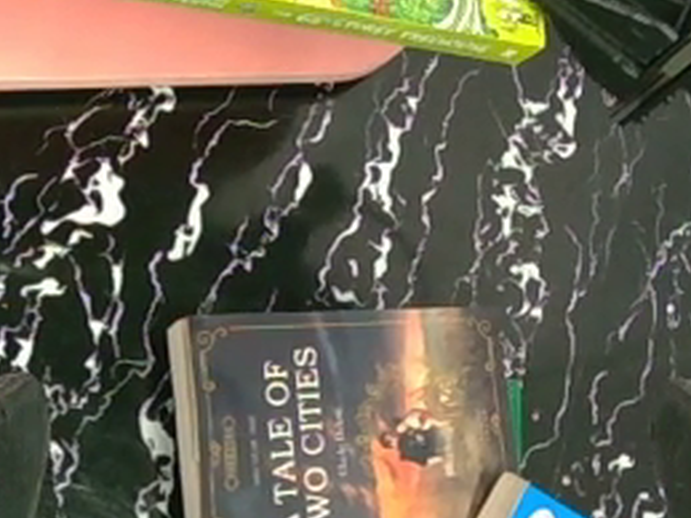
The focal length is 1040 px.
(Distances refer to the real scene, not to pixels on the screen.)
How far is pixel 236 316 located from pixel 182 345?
1.30 inches

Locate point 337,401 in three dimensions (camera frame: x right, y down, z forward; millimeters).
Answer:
(-4, 81, 592)

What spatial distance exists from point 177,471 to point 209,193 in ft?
0.549

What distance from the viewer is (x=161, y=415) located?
59.0 cm

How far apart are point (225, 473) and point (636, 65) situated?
0.292 meters

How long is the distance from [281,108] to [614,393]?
1.038ft

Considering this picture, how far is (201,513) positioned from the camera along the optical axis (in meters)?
0.541

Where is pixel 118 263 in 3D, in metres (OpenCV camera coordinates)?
(-0.130, 0.002, 0.600)

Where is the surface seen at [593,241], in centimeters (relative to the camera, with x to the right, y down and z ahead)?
(18.6, -1.3, 77.6)

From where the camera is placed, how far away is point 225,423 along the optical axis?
1.825 feet

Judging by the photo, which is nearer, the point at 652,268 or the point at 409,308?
the point at 409,308

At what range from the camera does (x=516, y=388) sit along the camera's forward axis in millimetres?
709

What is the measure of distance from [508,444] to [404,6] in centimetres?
31.3

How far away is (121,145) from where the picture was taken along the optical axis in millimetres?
617

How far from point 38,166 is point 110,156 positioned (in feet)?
0.140

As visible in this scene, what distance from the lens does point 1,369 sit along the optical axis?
0.556 meters

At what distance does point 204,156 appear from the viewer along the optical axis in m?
0.641

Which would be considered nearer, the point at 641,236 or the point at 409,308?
the point at 409,308

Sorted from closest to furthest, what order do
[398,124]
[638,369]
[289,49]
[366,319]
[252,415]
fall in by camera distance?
1. [252,415]
2. [366,319]
3. [289,49]
4. [398,124]
5. [638,369]

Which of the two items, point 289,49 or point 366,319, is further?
point 289,49

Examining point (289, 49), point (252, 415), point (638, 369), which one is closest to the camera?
point (252, 415)

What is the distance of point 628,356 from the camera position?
0.765 m

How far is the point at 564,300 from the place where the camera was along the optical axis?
2.454ft
